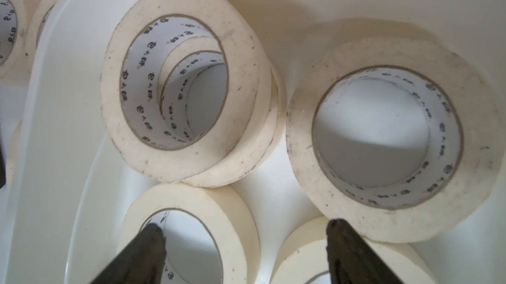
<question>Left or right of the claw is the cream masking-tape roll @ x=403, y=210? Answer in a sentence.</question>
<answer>Horizontally, the cream masking-tape roll @ x=403, y=210 is offset from the gripper to the right.</answer>
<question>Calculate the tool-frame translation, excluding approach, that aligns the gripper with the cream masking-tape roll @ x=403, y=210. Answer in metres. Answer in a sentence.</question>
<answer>To center the cream masking-tape roll @ x=403, y=210 on the tool axis, the gripper moves 0.092 metres right and 0.024 metres down.</answer>
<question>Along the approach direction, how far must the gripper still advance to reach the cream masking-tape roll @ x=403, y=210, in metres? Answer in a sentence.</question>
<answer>In the pointing direction, the distance still to close between the jaws and the cream masking-tape roll @ x=403, y=210 is 0.035 metres.</answer>
